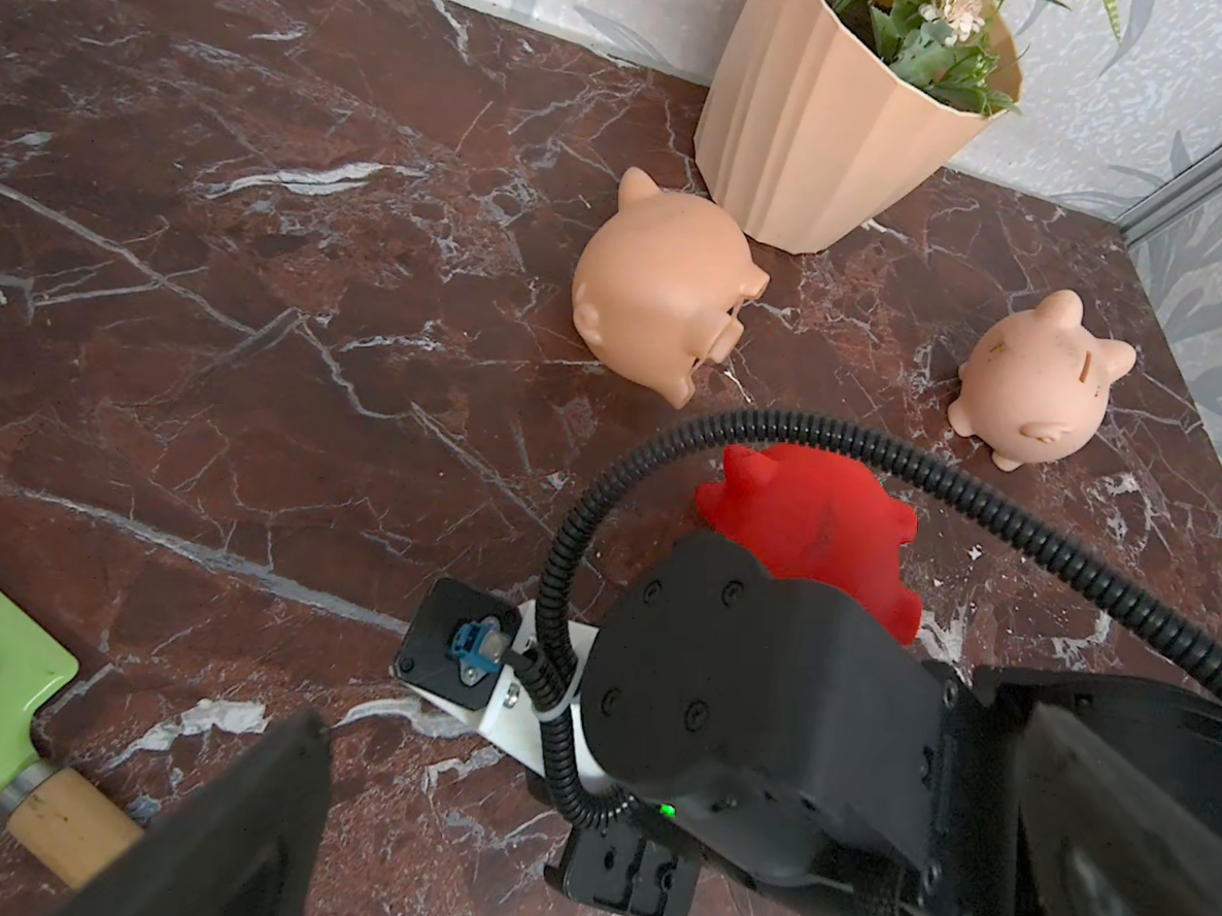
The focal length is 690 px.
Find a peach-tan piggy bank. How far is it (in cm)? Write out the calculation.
Pixel: (664, 280)
Endpoints: (619, 374), (710, 202)
Size in the image = √((710 - 619)² + (374 - 202)²) = 195 px
True size ≈ 11.0 cm
Depth = focal length × true size / size in the image = 690 × 11.0 / 195 = 38.9 cm
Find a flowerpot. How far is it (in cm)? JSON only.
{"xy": [821, 139], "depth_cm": 46.1}
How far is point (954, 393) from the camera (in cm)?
60.0
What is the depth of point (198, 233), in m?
0.380
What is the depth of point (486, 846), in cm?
31.7
